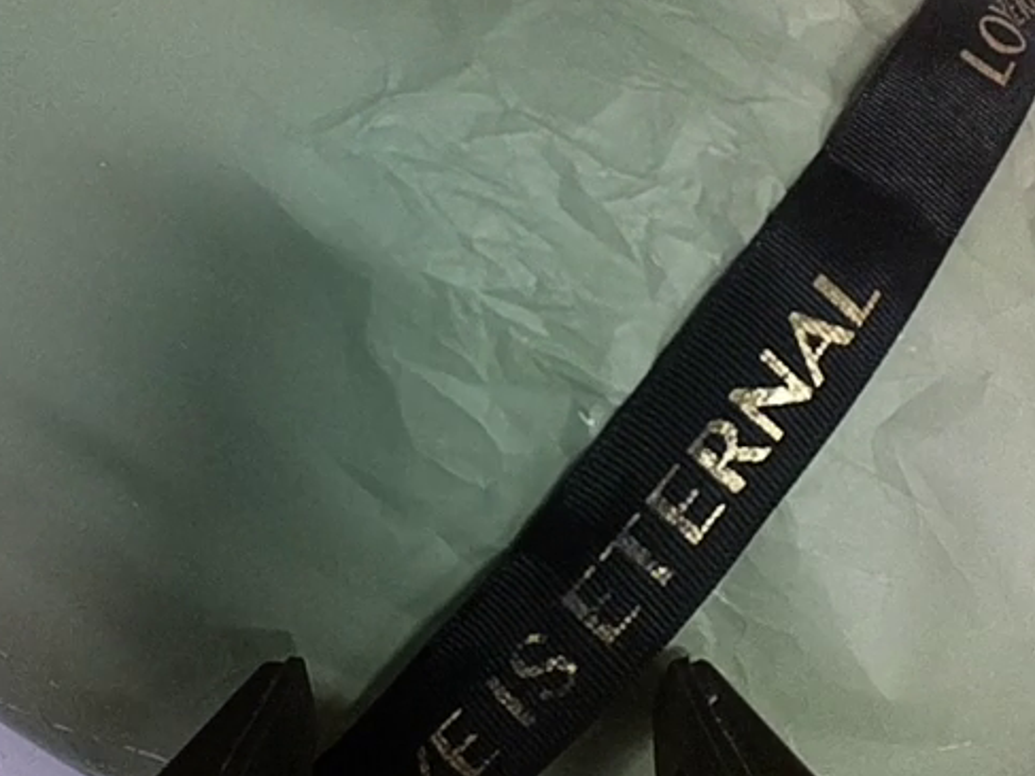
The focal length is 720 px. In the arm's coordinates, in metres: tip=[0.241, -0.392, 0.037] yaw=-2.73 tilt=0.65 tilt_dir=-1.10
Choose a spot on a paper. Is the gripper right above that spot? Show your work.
Paper: pixel (258, 256)
Going straight down, the gripper lands at: (496, 693)
Offset right in the image ≈ -0.032 m
Offset up in the image ≈ 0.061 m
Image right, in the arm's axes = (cos(yaw), sin(yaw)) = (cos(-2.73), sin(-2.73)) = (-0.916, -0.400)
Image up, in the arm's axes = (-sin(yaw), cos(yaw)) = (0.400, -0.916)
Move = offset right · image right + offset up · image up = -0.032 · (-0.916, -0.400) + 0.061 · (0.400, -0.916) = (0.054, -0.043) m
Goal = tip + move = (0.241, -0.392) + (0.054, -0.043) = (0.295, -0.435) m
Length of the move = √(0.054² + (-0.043)²) = 0.069 m
Lined up (within 0.02 m)? 0.069 ≥ 0.02, so no
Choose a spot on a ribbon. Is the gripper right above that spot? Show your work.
Ribbon: pixel (747, 405)
Going straight down, the gripper lands at: (496, 693)
Offset right in the image ≈ 0.034 m
Offset up in the image ≈ 0.041 m
Image right, in the arm's axes = (cos(yaw), sin(yaw)) = (cos(-2.73), sin(-2.73)) = (-0.916, -0.400)
Image up, in the arm's axes = (-sin(yaw), cos(yaw)) = (0.400, -0.916)
Move = offset right · image right + offset up · image up = 0.034 · (-0.916, -0.400) + 0.041 · (0.400, -0.916) = (-0.015, -0.051) m
Goal = tip + move = (0.241, -0.392) + (-0.015, -0.051) = (0.226, -0.443) m
Length of the move = √((-0.015)² + (-0.051)²) = 0.053 m
Lined up (within 0.02 m)? 0.053 ≥ 0.02, so no
